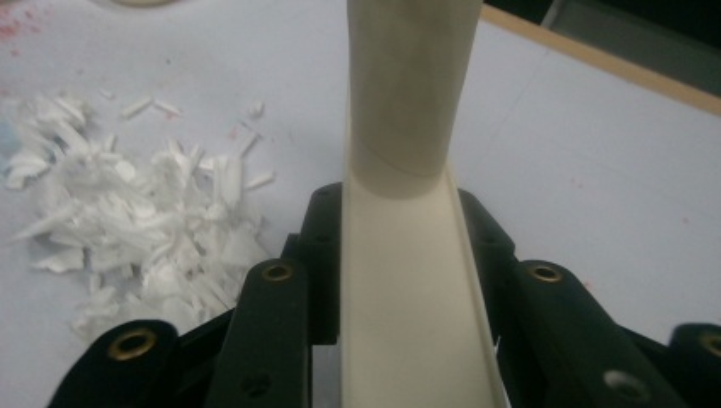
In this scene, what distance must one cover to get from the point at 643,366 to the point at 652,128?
339 millimetres

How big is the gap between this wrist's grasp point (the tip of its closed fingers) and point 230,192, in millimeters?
121

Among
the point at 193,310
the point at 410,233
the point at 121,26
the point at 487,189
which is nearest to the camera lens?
the point at 410,233

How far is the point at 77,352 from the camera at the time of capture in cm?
14.5

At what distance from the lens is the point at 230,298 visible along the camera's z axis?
166mm

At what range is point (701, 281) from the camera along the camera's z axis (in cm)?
21.3

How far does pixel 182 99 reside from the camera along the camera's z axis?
24.7 centimetres

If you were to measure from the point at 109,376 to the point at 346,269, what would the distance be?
0.141 ft

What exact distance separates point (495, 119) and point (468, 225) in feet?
0.729

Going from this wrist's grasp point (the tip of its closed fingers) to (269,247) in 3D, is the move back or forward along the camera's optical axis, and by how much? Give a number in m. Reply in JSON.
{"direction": "forward", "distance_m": 0.073}

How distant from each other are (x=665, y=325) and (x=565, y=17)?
60.05 inches

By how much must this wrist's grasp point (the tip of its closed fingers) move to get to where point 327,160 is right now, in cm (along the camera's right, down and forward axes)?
(-2.9, -3.3, 11.8)

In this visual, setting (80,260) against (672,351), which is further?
(80,260)

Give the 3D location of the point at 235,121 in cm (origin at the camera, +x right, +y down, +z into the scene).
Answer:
(-8.1, -5.3, 24.0)

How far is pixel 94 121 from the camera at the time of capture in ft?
0.734

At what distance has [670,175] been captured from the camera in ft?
0.889

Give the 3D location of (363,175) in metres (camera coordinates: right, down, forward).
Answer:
(0.001, -0.007, 0.094)

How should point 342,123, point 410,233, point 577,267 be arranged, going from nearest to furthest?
point 410,233
point 577,267
point 342,123

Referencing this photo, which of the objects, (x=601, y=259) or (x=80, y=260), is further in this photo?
(x=601, y=259)

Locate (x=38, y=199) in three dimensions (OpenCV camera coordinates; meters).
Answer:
(-0.163, -0.002, 0.185)

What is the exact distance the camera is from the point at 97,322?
0.501 feet

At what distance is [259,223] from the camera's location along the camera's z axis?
193 mm

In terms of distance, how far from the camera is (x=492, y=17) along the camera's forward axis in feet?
1.391

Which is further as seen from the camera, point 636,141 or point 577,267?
point 636,141

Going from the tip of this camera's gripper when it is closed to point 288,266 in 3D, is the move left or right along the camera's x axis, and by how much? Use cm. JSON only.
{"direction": "left", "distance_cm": 2.3}

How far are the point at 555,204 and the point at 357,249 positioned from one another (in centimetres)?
19.9

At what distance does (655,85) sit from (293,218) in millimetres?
416
